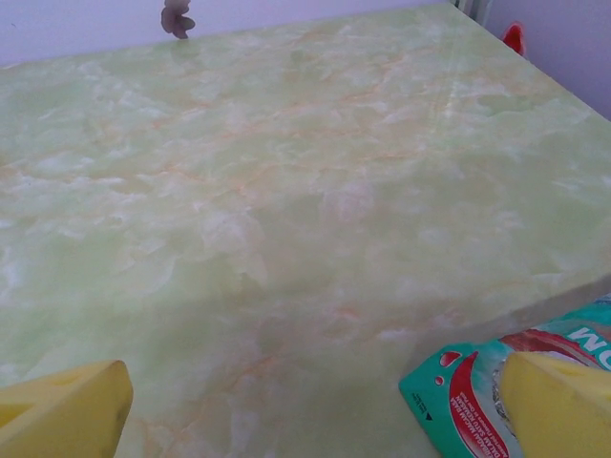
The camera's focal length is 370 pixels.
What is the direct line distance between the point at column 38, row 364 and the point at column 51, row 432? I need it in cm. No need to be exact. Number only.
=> 13
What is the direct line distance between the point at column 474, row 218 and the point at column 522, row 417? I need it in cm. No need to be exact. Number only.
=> 14
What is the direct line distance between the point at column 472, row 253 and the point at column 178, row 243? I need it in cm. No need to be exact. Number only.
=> 16
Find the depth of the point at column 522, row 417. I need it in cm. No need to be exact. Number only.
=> 8
